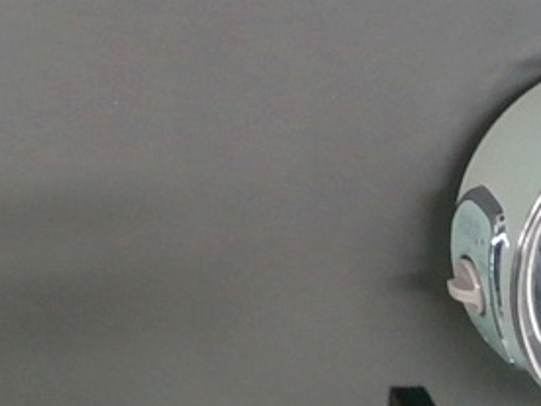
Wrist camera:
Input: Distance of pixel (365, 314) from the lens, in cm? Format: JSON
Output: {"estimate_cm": 62.4}
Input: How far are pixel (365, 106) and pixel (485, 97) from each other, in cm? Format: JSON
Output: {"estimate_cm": 8.9}
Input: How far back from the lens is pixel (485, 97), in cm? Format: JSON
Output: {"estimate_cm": 57.5}
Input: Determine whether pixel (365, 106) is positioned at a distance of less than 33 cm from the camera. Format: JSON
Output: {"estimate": false}
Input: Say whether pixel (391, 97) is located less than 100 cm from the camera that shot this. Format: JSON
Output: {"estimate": true}
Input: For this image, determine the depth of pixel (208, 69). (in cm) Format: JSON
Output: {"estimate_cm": 55.5}
